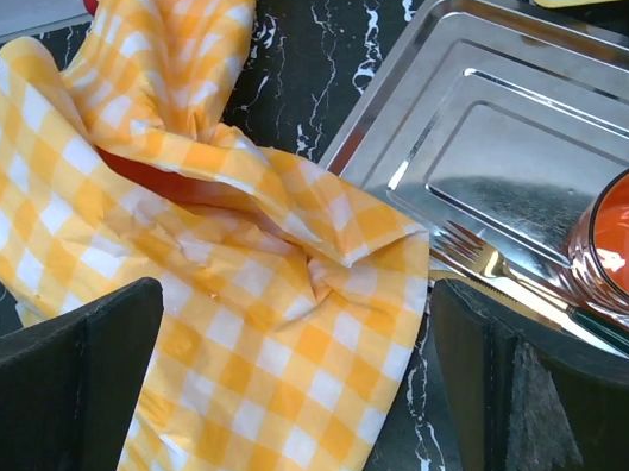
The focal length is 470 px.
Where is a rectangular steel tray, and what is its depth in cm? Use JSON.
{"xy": [503, 110], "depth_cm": 37.8}
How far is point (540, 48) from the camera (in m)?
0.378
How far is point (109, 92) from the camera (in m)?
0.380
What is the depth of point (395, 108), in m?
0.409
